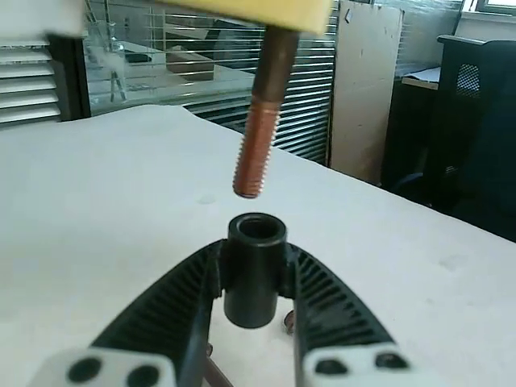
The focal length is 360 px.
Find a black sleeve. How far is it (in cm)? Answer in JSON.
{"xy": [256, 242], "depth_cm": 11.5}
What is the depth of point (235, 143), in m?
0.614
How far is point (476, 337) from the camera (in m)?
0.274
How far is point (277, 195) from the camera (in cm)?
45.0
